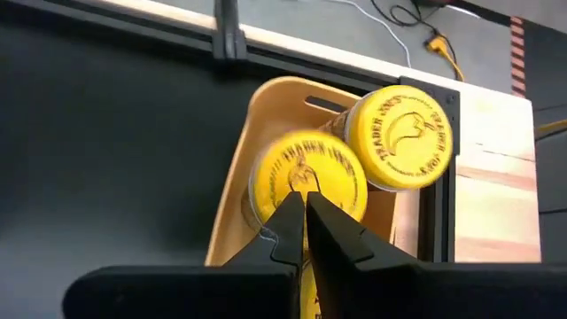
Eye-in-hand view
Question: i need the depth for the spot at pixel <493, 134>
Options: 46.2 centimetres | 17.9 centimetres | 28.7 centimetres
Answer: 28.7 centimetres

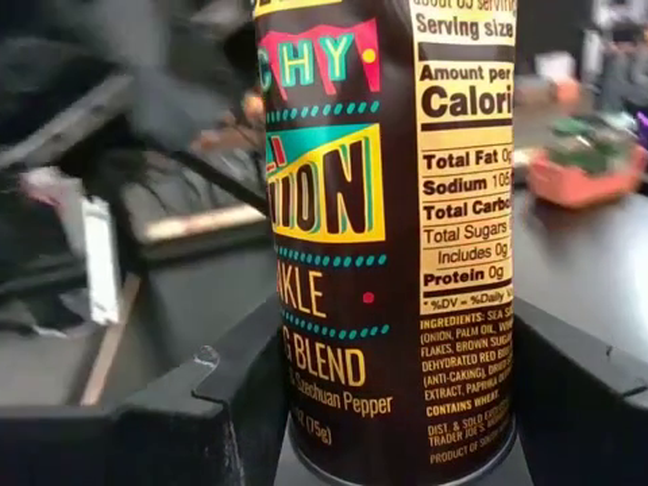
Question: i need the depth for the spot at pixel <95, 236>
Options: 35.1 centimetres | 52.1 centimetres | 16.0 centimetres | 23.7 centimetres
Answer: 52.1 centimetres

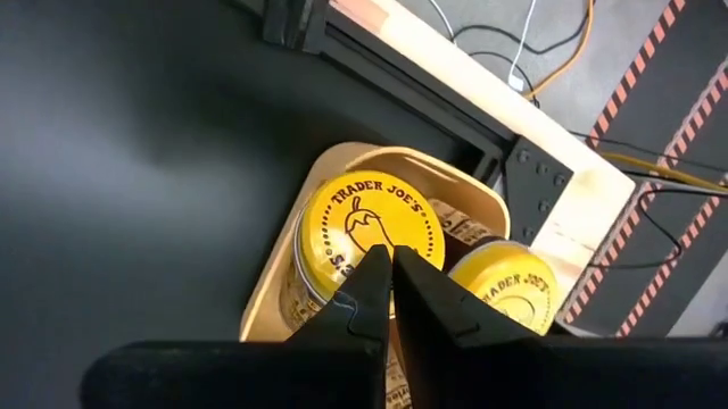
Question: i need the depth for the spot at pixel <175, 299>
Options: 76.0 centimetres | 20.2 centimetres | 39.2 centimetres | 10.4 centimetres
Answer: 20.2 centimetres

